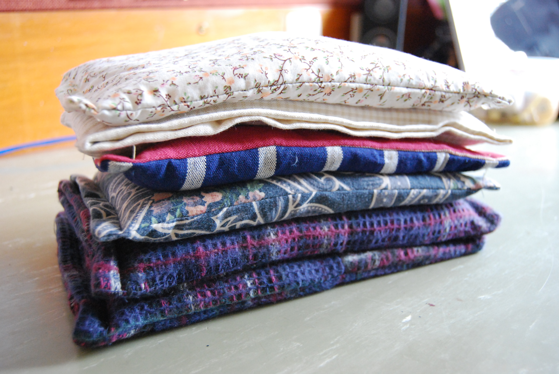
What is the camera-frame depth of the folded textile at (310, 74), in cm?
38.4
